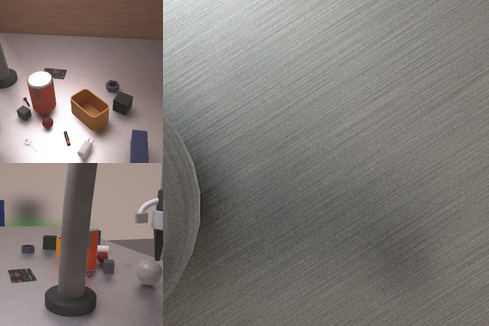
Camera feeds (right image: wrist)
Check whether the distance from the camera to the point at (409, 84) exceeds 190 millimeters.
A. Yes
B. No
B.
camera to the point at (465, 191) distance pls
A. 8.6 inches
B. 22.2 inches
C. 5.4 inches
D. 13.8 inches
C.
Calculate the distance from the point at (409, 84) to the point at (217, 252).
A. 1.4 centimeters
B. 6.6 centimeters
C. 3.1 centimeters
B.
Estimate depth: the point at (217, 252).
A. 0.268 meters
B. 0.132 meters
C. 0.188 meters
B.
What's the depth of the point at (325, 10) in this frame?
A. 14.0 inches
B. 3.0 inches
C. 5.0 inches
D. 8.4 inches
C.
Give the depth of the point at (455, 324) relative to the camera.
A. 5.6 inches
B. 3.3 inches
A.
